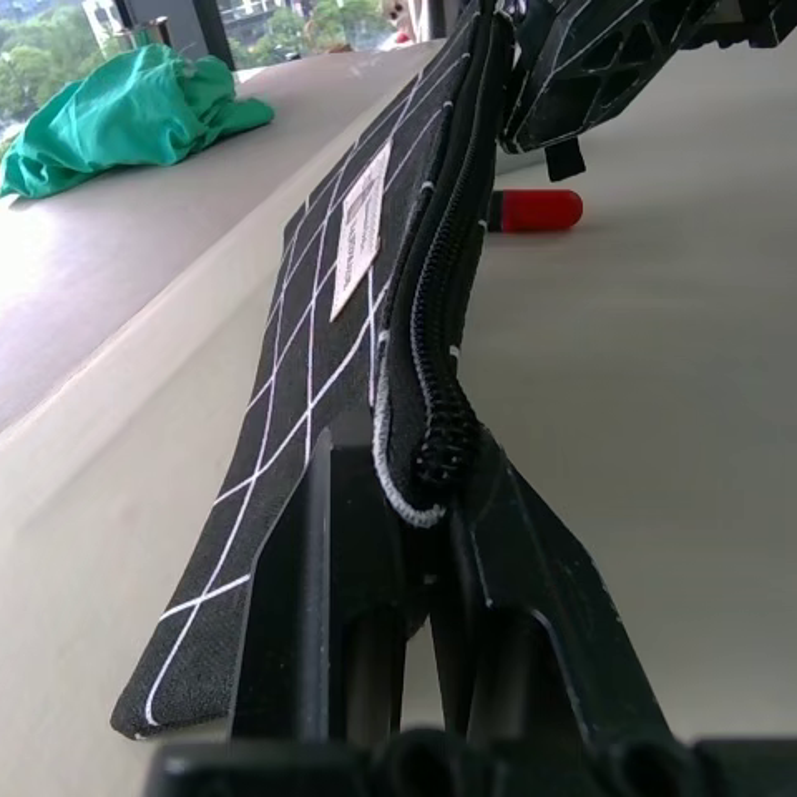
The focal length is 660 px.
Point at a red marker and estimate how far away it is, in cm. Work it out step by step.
Location: (522, 208)
Opposite edges: (535, 190), (535, 231)
Apparent size = 231 − 190 = 41 px
Real size ≈ 1.6 cm
Depth = focal length × real size / apparent size = 660 × 1.6 / 41 = 25.8 cm
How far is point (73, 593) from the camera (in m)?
0.167
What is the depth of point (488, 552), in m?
0.065
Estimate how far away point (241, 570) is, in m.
0.132
